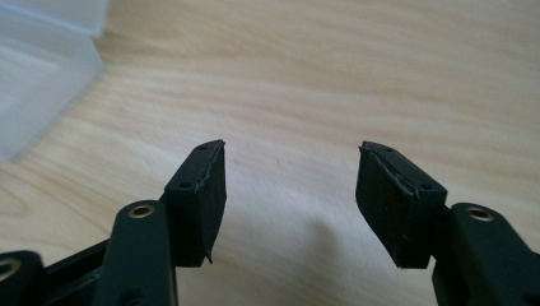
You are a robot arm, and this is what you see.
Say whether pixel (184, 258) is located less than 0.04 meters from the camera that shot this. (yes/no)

No.

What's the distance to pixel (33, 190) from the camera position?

0.120 meters.

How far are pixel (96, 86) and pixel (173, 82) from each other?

0.042 meters.

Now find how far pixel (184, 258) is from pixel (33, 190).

0.094 meters.

